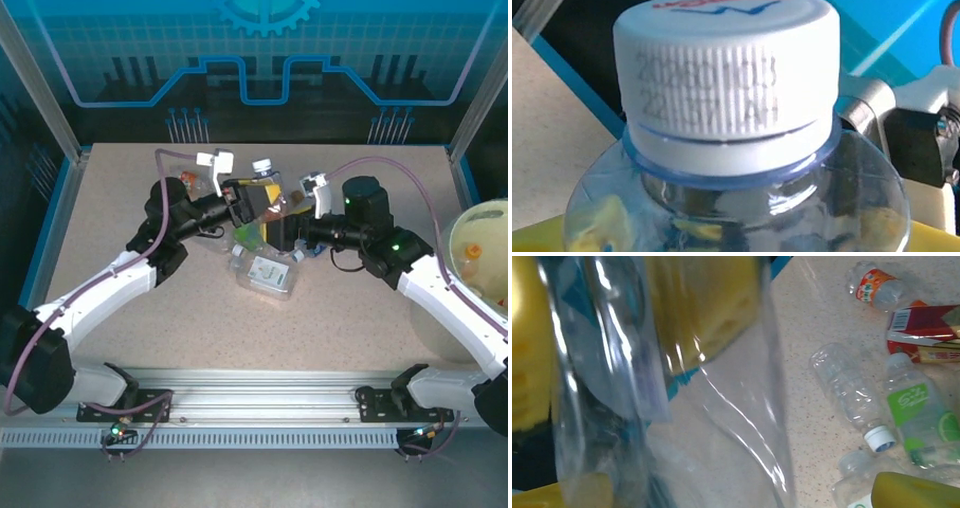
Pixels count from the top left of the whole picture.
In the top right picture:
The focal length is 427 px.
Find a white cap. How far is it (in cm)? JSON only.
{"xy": [725, 79], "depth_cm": 6.7}
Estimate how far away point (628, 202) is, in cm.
7.8
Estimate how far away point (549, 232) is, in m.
0.076
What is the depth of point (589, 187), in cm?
8.4
